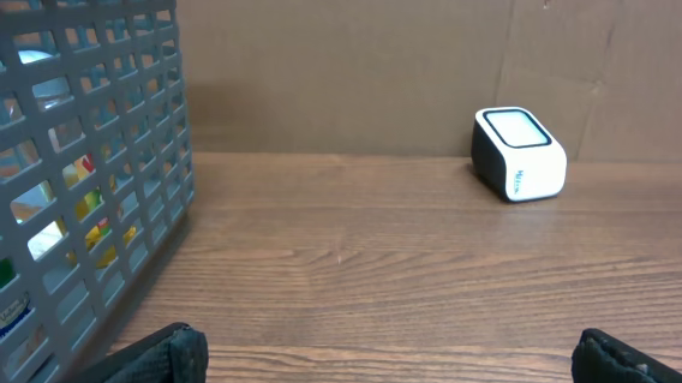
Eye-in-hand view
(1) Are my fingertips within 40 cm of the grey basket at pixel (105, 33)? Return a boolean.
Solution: True
